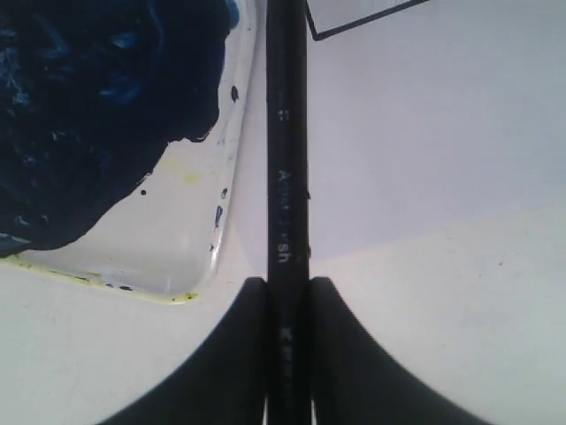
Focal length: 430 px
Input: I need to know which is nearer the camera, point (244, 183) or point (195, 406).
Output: Point (195, 406)
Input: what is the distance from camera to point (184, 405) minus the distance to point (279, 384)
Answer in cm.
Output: Around -3.6 centimeters
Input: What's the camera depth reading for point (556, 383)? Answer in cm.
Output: Around 25.1 centimeters
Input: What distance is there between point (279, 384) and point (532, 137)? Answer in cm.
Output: Around 19.0 centimeters
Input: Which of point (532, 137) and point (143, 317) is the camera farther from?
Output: Point (143, 317)
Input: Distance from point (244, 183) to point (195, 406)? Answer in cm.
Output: Around 19.1 centimeters
